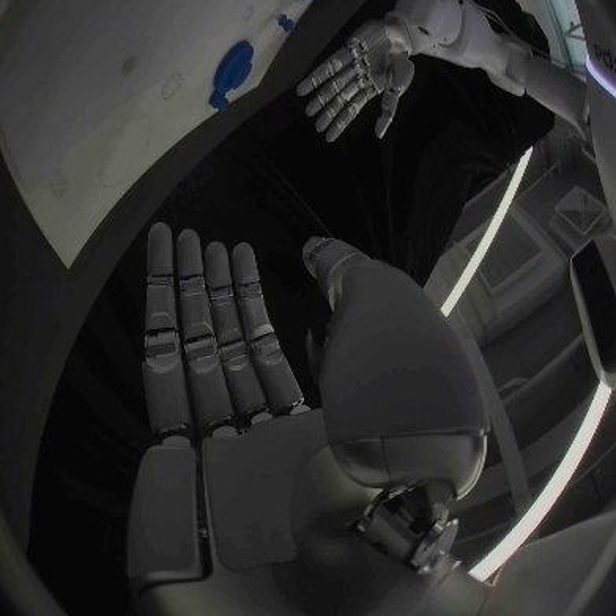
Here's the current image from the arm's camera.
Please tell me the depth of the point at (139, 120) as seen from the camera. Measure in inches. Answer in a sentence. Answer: The point at (139, 120) lies at roughly 3.7 inches from the camera.
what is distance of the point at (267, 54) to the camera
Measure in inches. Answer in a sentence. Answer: Looking through the camera, the point at (267, 54) is about 7.4 inches away.
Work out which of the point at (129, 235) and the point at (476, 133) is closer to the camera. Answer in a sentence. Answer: In the comparison between the point at (129, 235) and the point at (476, 133), the closer to the camera is the point at (129, 235).
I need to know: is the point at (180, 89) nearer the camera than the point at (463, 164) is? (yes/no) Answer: yes
